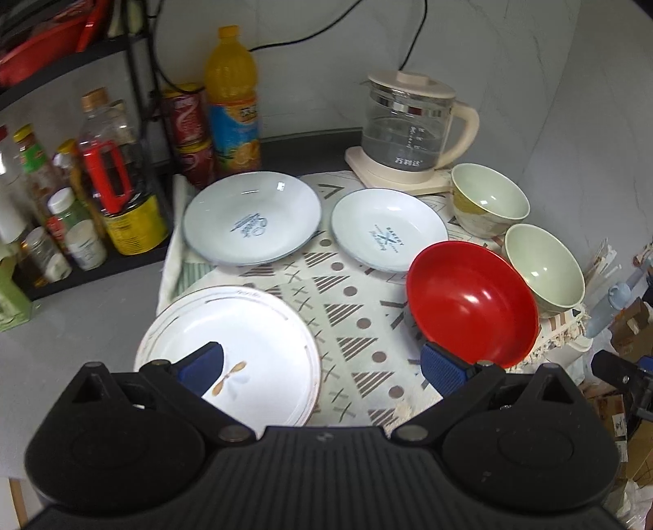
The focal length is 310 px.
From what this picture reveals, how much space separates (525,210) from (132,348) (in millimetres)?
616

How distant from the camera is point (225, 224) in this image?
0.44m

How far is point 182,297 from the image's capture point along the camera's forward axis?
32.4 centimetres

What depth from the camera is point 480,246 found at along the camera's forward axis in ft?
1.10

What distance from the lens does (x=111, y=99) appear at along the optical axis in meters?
0.34

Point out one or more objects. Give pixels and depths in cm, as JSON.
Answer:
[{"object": "flat plate", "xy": [261, 334], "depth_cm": 32.5}, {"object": "patterned mat", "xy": [351, 310], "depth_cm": 36.3}]

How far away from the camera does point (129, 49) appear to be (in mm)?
204

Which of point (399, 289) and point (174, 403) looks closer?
point (174, 403)

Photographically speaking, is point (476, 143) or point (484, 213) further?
point (476, 143)

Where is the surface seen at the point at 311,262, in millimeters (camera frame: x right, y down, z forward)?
(-16, -13, 408)

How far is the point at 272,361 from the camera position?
1.017 ft

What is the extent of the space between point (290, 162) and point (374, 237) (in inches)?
9.05

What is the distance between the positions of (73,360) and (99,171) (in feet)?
0.81

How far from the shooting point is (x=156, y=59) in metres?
0.33

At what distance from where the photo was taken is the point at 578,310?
387 millimetres

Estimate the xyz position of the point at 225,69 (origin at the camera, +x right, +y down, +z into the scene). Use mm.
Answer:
(-138, -285, 342)

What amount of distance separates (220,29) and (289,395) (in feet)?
1.57

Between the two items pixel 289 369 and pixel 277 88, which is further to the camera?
pixel 277 88
